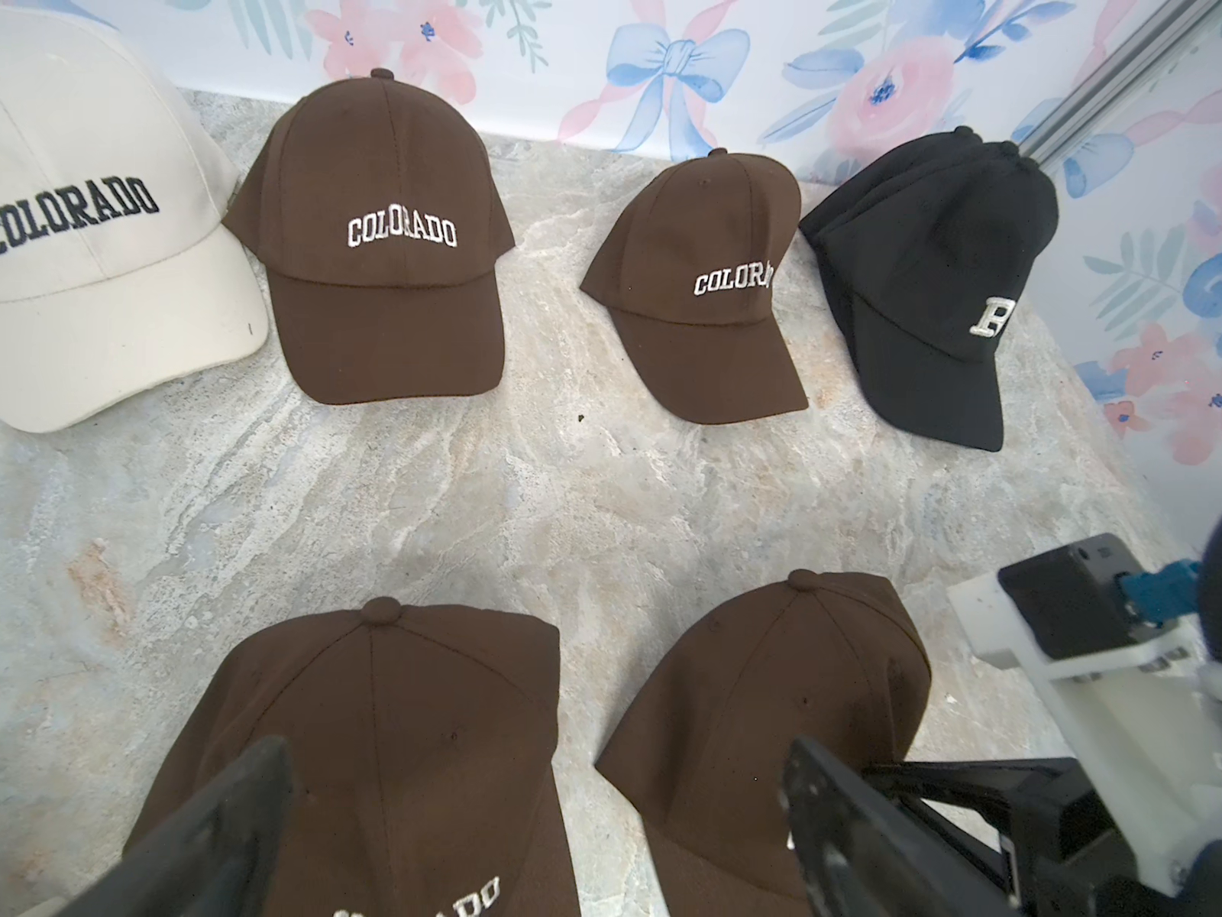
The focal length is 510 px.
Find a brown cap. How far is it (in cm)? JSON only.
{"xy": [806, 657], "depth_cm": 25.6}
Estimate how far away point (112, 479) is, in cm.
29.3
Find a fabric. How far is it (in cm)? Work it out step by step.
Position in the image: (368, 215)
Edges: (323, 87), (421, 396)
Size in pixels = sqrt((421 - 323)**2 + (396 - 87)**2) = 324 px
True size ~ 20.2 cm
Distance = focal length * true size / size in pixels = 510 * 20.2 / 324 = 31.8 cm
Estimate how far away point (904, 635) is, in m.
0.264
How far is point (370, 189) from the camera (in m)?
0.329
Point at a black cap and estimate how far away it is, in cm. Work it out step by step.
Position in the image: (928, 259)
Edges: (886, 420), (952, 156)
Size in pixels = sqrt((952 - 886)**2 + (420 - 156)**2) = 272 px
True size ~ 23.2 cm
Distance = focal length * true size / size in pixels = 510 * 23.2 / 272 = 43.5 cm
